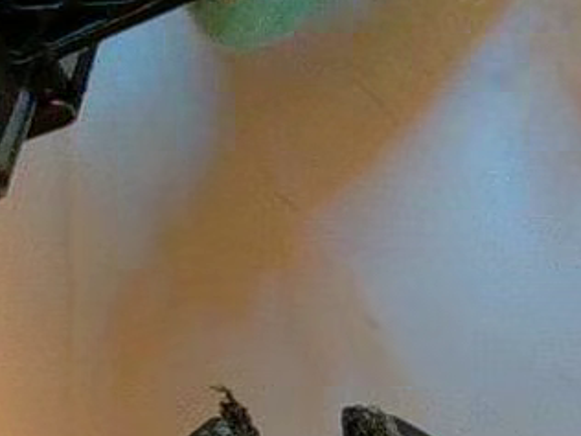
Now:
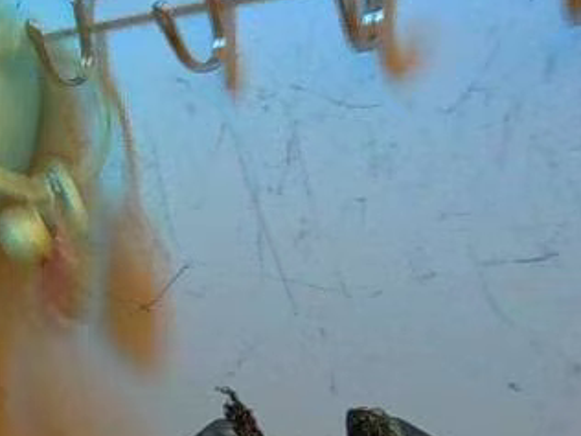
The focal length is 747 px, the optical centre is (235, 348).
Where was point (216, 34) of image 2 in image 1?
out of view
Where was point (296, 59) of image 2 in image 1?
out of view
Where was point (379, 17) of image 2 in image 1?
out of view
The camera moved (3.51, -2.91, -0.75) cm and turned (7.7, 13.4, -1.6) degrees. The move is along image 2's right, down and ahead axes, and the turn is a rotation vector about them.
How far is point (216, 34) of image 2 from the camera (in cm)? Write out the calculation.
In image 1: out of view, so can't triangulate
Estimated depth ~ 15.6 cm
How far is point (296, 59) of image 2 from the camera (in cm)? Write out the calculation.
In image 1: out of view, so can't triangulate
Estimated depth ~ 14.7 cm
